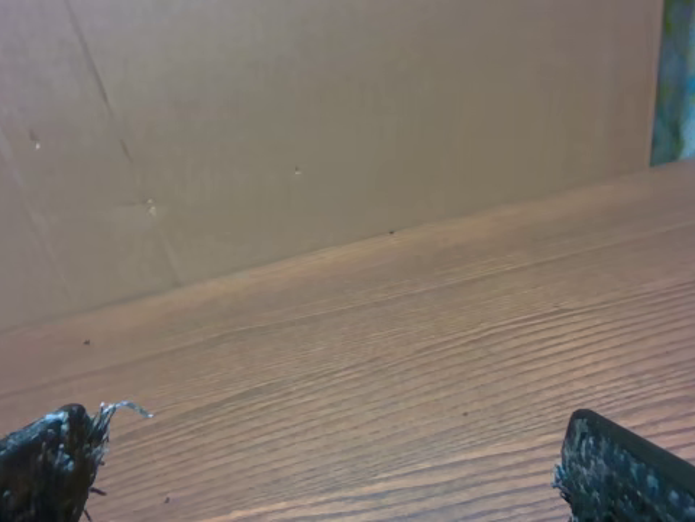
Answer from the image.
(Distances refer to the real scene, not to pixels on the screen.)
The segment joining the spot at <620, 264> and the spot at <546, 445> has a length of 24 cm.
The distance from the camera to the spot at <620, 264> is 46 cm.
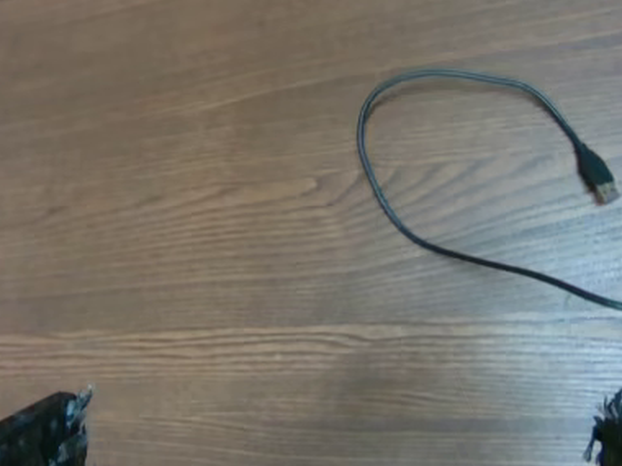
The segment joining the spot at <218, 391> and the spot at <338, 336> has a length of 11 cm.
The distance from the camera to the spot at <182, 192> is 49 cm.
